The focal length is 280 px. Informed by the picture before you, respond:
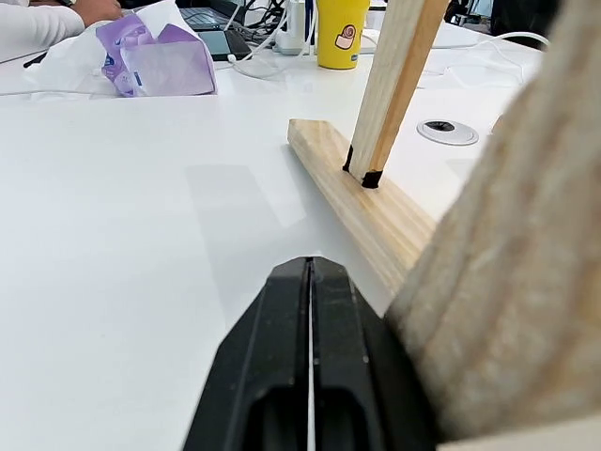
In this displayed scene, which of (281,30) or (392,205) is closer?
(392,205)

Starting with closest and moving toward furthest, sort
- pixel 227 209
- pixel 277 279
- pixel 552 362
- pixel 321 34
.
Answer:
1. pixel 552 362
2. pixel 277 279
3. pixel 227 209
4. pixel 321 34

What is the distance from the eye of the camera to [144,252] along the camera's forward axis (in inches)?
6.27

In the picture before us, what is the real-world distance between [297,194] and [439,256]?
0.15m

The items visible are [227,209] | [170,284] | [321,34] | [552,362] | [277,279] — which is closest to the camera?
[552,362]

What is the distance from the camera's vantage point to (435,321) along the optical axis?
0.204ft

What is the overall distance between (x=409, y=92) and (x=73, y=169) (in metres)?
0.24

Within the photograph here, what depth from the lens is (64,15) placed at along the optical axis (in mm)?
518

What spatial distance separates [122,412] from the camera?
101 mm

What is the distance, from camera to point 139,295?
0.454 feet

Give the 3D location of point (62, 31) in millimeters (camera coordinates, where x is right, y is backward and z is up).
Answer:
(-453, -516, 398)

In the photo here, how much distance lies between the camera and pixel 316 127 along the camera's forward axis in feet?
0.78

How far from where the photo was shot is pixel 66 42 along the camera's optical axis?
0.32 m

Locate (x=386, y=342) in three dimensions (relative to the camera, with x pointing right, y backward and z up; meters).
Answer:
(0.018, -0.064, -0.022)

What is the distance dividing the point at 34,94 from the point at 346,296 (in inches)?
18.14

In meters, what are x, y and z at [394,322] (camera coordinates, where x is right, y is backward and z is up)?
(0.022, -0.072, -0.019)

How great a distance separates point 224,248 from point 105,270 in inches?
2.38

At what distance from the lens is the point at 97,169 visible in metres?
0.22

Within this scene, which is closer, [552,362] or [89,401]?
[552,362]

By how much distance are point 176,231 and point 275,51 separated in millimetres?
528

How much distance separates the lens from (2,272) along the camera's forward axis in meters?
0.14

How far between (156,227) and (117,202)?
4.2 centimetres

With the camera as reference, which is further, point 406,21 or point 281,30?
point 281,30
